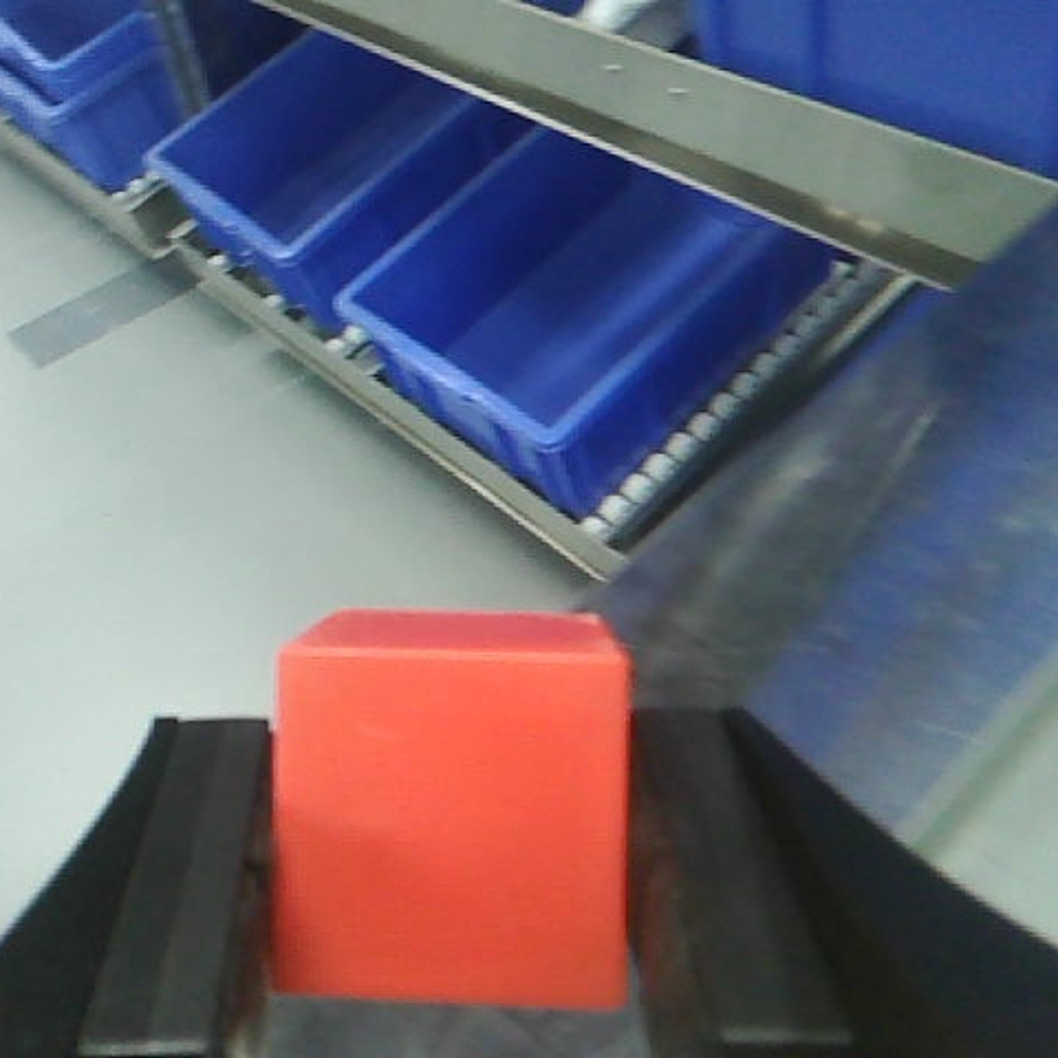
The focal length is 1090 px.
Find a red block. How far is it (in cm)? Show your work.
Location: (448, 805)
Edges: (448, 1001), (451, 613)
Apparent size = √((451 - 448)² + (1001 - 613)²) = 388 px
Actual size ≈ 3.8 cm
Distance from the camera = focal length · actual size / apparent size = 1090 · 3.8 / 388 = 10.7 cm
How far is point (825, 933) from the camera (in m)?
0.086
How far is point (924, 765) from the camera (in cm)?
31.0
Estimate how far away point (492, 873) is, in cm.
10.7
